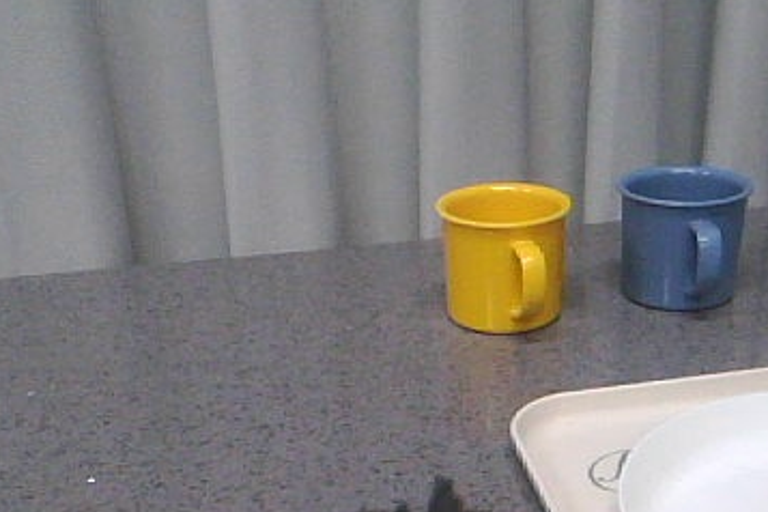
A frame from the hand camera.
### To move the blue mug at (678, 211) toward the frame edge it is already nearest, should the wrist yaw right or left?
left

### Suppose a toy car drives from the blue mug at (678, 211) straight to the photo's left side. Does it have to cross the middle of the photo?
yes

